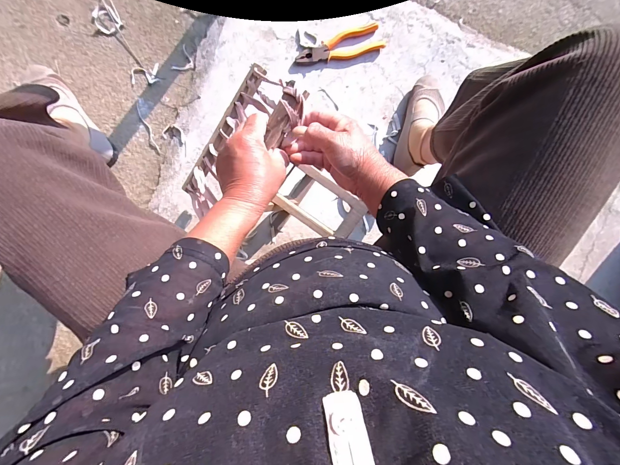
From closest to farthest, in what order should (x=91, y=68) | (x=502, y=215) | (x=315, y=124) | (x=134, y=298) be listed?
(x=134, y=298) → (x=502, y=215) → (x=315, y=124) → (x=91, y=68)

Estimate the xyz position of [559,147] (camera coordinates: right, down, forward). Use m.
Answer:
(0.220, -0.076, 0.260)

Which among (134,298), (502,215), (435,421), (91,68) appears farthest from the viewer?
(91,68)

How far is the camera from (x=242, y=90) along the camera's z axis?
0.475 m

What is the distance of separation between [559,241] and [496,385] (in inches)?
8.68

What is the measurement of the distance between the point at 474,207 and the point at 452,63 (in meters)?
0.563

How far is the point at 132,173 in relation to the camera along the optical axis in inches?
26.49

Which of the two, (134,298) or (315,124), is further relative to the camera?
(315,124)

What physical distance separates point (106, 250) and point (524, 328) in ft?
1.181

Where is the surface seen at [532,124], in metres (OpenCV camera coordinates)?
(0.206, -0.100, 0.272)

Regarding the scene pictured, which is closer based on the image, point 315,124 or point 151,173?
point 315,124

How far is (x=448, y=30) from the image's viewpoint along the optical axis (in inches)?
27.07

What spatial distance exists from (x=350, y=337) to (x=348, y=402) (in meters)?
0.043

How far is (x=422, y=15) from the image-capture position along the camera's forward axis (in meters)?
0.673

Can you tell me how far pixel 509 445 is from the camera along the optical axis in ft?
0.370

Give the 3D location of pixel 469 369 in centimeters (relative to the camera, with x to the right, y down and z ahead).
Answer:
(7.8, 6.8, 14.5)

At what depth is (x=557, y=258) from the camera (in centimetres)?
30.0

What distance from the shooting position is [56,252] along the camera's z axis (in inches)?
10.93

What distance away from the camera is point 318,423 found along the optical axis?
134 millimetres

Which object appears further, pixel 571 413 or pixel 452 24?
pixel 452 24

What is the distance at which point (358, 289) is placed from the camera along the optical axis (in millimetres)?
222

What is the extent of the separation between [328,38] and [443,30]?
0.905 feet

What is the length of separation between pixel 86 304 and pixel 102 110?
22.15 inches
